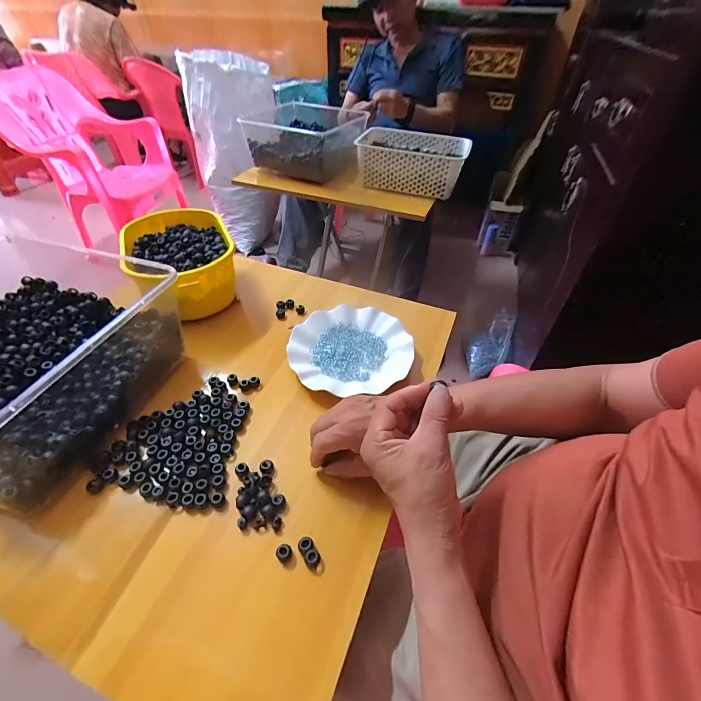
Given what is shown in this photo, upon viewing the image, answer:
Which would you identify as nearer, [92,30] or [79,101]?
[79,101]

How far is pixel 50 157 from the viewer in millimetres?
1353

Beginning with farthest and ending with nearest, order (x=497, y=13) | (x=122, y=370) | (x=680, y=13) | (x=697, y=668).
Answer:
1. (x=497, y=13)
2. (x=680, y=13)
3. (x=122, y=370)
4. (x=697, y=668)

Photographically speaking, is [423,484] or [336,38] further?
[336,38]

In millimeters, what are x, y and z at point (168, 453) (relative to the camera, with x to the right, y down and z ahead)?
(-212, 121, 416)

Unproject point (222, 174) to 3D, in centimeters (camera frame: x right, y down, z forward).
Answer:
(-56.0, -77.1, 155.6)

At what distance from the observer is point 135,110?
206.0 centimetres

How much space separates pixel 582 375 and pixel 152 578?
1.630 ft

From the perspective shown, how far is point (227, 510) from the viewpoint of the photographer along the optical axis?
383 mm

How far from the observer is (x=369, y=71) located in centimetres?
156.0

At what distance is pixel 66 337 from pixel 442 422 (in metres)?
0.501

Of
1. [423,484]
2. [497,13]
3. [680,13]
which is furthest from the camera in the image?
[497,13]

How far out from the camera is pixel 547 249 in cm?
182.4

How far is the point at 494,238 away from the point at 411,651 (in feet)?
6.041

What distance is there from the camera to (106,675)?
28.7 cm

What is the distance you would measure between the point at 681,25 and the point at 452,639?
92.3 centimetres

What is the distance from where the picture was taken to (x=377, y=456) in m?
0.303

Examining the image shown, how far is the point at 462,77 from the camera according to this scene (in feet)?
5.659

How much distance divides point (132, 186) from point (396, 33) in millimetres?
1354

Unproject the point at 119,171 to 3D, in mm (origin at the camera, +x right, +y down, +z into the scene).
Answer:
(-1058, -823, 1634)

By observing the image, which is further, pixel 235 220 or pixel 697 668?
pixel 235 220

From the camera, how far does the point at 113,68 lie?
2051mm

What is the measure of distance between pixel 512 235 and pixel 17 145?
6.886 ft
